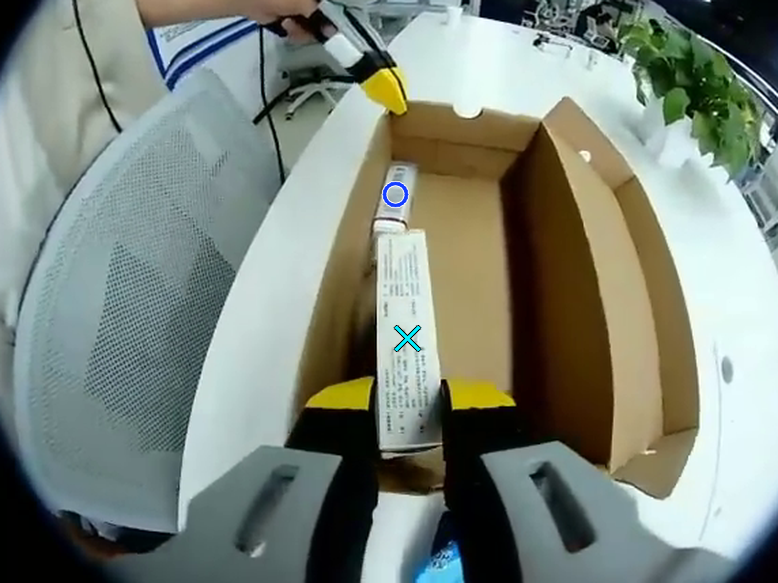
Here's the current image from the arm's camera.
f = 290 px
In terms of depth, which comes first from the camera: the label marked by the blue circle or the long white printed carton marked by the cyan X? The long white printed carton.
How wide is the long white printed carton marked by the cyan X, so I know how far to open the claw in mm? 26 millimeters.
